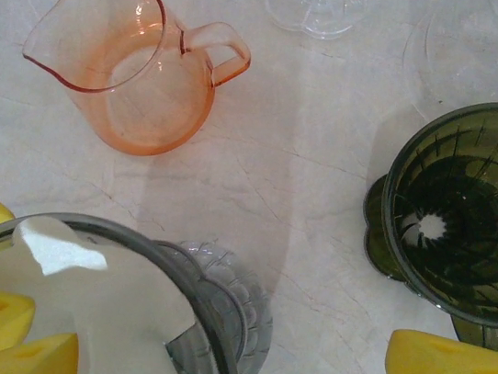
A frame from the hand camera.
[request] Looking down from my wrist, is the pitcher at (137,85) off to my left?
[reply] yes
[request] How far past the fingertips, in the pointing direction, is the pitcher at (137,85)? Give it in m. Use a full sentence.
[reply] In the pointing direction, the distance still to close between the jaws and the pitcher at (137,85) is 0.152 metres.
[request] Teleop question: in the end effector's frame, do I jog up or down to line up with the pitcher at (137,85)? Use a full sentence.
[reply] To aim directly at the pitcher at (137,85), the end effector must shift, in its own frame, up.
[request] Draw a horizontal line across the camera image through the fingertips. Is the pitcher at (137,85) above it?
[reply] Yes.
